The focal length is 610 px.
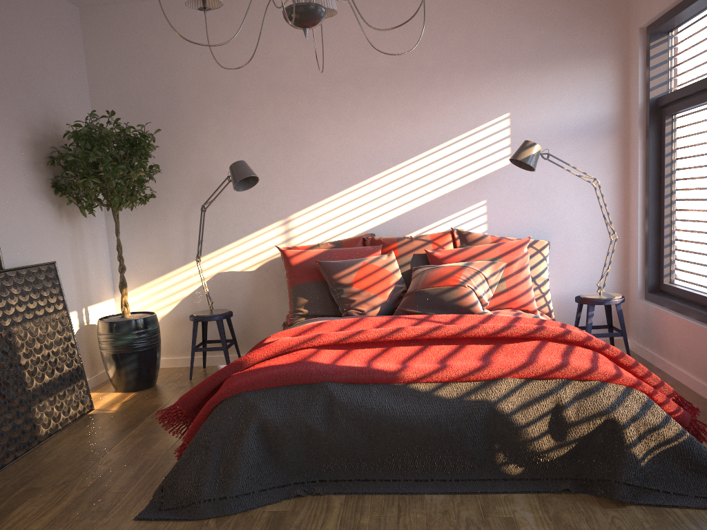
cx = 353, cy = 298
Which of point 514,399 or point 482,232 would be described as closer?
point 514,399

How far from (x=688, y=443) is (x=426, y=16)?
11.5 feet

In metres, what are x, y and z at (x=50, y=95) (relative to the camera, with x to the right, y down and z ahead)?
(-2.15, -1.44, 4.32)

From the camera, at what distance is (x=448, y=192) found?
188 inches

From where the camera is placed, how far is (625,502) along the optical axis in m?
2.45

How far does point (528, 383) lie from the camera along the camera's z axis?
2685 mm

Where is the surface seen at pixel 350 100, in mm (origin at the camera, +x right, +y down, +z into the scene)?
(-24, -1529, 4715)

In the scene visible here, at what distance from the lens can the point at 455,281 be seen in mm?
3845

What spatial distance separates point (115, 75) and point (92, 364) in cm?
228

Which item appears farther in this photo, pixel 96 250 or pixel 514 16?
pixel 96 250

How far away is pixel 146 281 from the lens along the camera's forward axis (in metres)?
5.07

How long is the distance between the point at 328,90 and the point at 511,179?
1.56 meters

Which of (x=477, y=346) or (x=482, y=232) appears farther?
(x=482, y=232)

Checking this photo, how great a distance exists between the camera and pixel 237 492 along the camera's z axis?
2.57 metres

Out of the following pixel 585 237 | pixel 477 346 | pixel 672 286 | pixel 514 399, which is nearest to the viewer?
pixel 514 399

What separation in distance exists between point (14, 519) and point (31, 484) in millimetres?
364

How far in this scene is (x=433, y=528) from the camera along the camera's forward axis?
2342 mm

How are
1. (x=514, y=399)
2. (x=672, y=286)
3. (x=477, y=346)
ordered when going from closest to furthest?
1. (x=514, y=399)
2. (x=477, y=346)
3. (x=672, y=286)

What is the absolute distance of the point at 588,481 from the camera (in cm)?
253

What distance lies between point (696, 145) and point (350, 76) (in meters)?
2.46

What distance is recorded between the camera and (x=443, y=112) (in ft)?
15.3

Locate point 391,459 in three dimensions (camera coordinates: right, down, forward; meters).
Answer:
(0.16, 0.71, 2.68)

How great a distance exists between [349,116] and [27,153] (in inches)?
89.7
